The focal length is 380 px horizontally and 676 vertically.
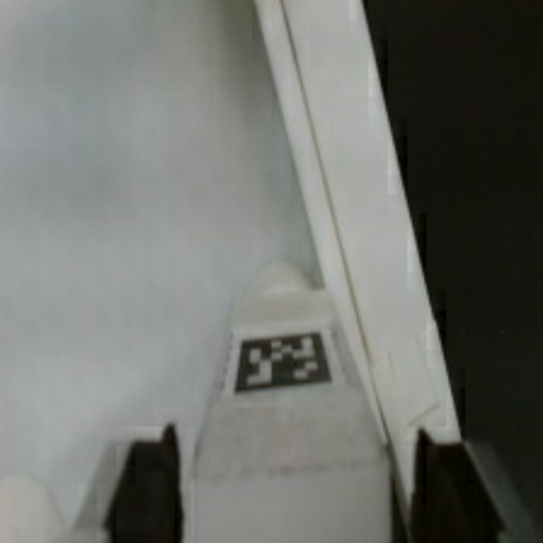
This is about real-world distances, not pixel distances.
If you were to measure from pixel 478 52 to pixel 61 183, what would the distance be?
151 mm

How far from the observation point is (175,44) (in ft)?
0.437

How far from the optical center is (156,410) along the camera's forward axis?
0.487 feet

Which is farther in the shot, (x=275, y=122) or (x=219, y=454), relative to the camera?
(x=275, y=122)

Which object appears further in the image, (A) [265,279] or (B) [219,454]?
(A) [265,279]

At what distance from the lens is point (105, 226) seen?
0.140 m

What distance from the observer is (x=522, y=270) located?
0.479 feet

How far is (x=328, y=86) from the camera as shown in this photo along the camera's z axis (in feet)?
0.365

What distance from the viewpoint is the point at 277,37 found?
10.9cm

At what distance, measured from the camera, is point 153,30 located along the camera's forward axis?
13.3 centimetres

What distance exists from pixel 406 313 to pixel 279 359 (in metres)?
0.055

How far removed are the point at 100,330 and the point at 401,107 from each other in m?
0.120

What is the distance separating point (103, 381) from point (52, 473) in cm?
3.1

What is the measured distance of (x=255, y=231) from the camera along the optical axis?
0.462 ft

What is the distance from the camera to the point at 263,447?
6.3 centimetres

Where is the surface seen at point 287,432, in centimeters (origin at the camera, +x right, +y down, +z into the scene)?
(0.2, 1.6, 6.5)

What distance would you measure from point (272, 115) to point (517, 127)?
0.089 metres

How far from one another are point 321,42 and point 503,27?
7.3cm

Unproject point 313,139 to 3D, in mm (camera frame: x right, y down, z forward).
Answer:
(11, -21, 114)

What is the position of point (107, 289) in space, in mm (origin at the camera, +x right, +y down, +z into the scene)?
(-62, 5, 143)
